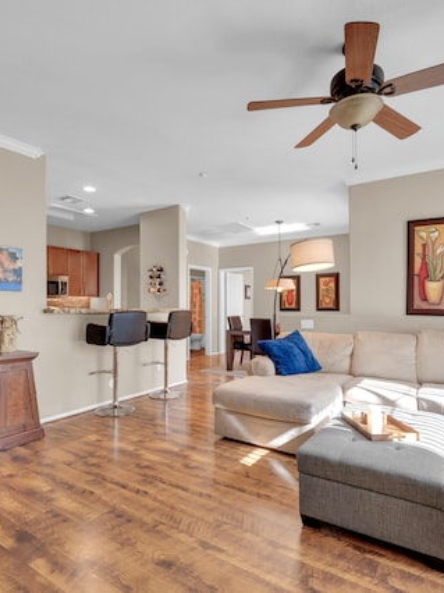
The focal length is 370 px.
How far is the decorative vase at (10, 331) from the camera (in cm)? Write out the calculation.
Endpoints: (10, 315), (10, 352)
Physical span ≈ 31.2 cm
Span in pixels = 352 − 315 = 37 px
Distance = focal length × physical span ÷ span in pixels = 370 × 31.2 ÷ 37 = 312.0 cm
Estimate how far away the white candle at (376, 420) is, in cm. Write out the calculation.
Endpoints: (375, 406), (375, 434)
Physical span ≈ 16.0 cm
Span in pixels = 434 − 406 = 28 px
Distance = focal length × physical span ÷ span in pixels = 370 × 16.0 ÷ 28 = 211.4 cm
